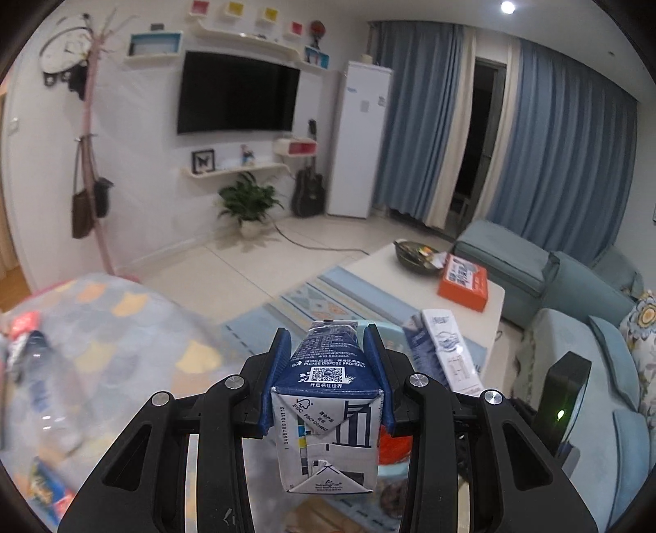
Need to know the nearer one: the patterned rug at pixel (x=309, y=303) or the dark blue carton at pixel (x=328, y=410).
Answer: the dark blue carton
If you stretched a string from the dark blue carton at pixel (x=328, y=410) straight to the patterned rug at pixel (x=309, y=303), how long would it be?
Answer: 79.2 cm
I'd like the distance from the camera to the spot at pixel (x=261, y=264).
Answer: 175.5 cm
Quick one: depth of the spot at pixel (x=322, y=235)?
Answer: 232.2 cm
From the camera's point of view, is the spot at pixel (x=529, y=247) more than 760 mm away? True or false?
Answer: true
